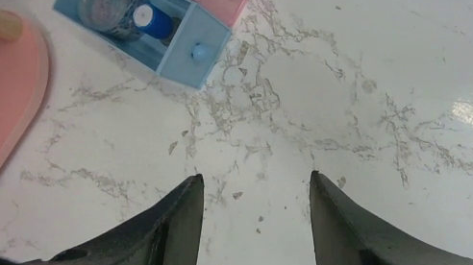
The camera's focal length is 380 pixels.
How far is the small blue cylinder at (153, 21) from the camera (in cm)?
36.6
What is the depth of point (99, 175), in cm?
43.9
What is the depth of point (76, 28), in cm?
47.7
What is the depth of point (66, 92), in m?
0.471
